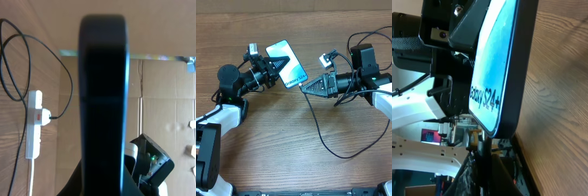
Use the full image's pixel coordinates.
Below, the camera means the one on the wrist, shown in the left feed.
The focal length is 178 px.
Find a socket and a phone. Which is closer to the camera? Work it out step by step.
Socket: at (34, 125), depth ≈ 52.5 cm
Phone: at (103, 93), depth ≈ 5.1 cm
Compare the depths: 5.1 < 52.5
Closer: phone
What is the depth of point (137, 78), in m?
0.962
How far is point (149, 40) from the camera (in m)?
0.770
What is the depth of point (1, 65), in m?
0.384
